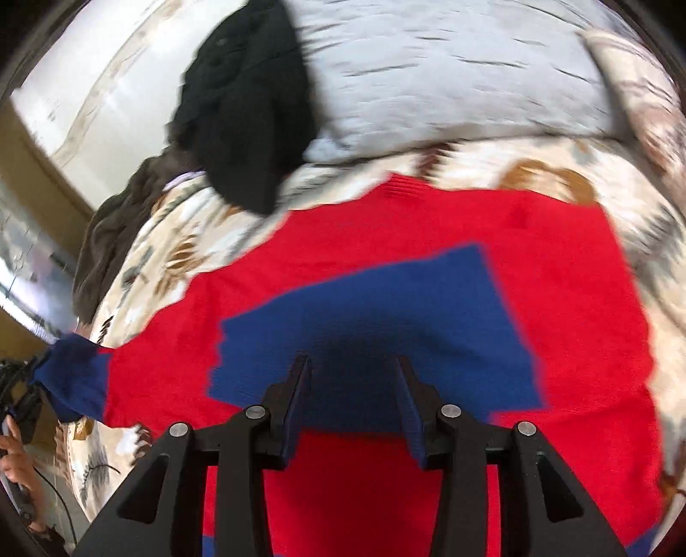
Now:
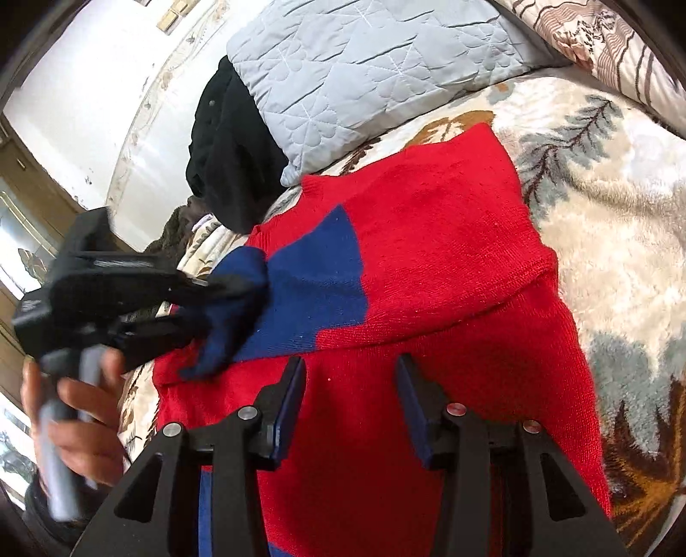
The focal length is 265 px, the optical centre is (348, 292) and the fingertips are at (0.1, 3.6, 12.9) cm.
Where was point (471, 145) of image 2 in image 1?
[595, 227]
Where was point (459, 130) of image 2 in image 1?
[562, 188]
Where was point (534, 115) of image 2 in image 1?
[621, 203]
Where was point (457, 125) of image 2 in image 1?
[557, 179]
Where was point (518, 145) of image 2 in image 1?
[621, 239]
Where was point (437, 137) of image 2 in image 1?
[538, 183]
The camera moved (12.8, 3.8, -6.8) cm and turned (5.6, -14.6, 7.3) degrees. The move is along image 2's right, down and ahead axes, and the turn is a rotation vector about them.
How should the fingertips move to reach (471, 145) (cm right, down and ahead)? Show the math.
In image 1: (595, 227)
Lens distortion: too large to triangulate
Depth by eye ≈ 14.5 cm
Right of the camera ≈ 8.4 cm
Down from the camera ≈ -10.0 cm
Offset = (right, down, depth) - fingertips = (8.4, -10.0, 14.5) - (0.1, 3.6, 12.9) = (8.3, -13.6, 1.6) cm
Between the fingers? no
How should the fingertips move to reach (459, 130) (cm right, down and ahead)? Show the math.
In image 1: (562, 188)
Lens distortion: too large to triangulate
Depth by eye ≈ 19.8 cm
Right of the camera ≈ 10.5 cm
Down from the camera ≈ -15.3 cm
Offset = (right, down, depth) - fingertips = (10.5, -15.3, 19.8) - (0.1, 3.6, 12.9) = (10.4, -18.9, 6.9) cm
Between the fingers? no
